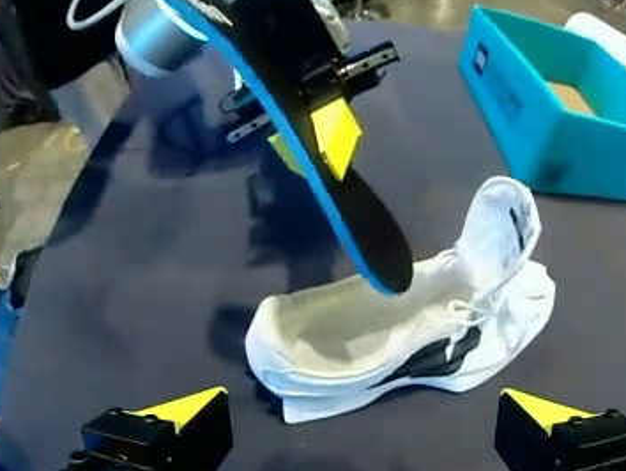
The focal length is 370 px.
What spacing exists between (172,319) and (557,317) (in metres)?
0.41

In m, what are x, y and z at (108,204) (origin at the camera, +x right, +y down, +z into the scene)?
(-0.277, -0.045, 0.449)

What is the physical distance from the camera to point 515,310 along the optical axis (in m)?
0.27

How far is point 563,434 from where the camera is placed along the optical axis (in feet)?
0.21

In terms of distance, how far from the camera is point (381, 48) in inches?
9.16

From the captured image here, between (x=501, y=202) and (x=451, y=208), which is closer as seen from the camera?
(x=501, y=202)

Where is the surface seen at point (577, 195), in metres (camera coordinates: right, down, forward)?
(0.382, -0.066, 0.443)

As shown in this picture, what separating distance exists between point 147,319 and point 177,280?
0.174 feet

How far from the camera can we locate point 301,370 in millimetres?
231

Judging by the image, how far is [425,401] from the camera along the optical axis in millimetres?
294

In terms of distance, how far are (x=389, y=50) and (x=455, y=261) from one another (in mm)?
162

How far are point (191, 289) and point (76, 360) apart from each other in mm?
154

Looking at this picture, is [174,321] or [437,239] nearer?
[174,321]

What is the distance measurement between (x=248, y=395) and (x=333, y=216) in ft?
0.72

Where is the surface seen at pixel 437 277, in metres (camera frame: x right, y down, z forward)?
(0.094, 0.031, 0.269)

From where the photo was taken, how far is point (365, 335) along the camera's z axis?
0.29 m

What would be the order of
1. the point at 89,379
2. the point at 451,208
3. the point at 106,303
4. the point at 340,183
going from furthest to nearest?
1. the point at 451,208
2. the point at 106,303
3. the point at 89,379
4. the point at 340,183

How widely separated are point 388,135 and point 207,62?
41.8 cm

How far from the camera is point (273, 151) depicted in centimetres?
49.6

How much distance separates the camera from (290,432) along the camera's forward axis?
0.927 feet

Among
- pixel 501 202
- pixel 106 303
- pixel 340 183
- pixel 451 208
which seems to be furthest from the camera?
pixel 451 208

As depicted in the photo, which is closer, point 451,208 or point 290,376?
point 290,376

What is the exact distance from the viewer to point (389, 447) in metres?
0.27
